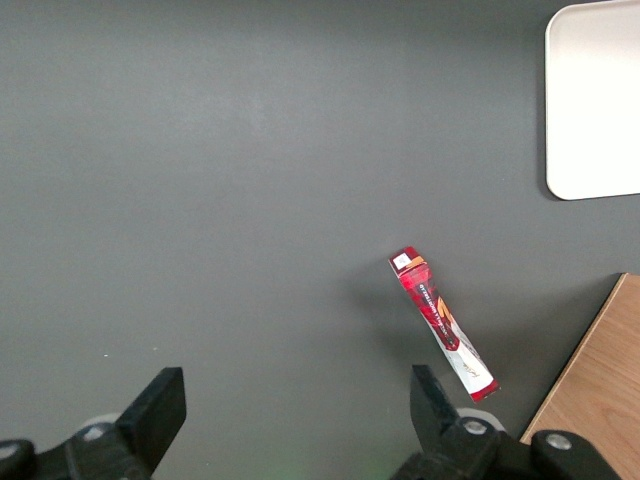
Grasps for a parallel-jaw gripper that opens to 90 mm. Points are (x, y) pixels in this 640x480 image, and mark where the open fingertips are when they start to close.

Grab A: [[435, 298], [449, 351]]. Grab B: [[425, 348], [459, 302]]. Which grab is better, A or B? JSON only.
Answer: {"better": "B", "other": "too_narrow"}

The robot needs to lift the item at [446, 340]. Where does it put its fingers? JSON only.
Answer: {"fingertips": [[425, 336], [459, 317]]}

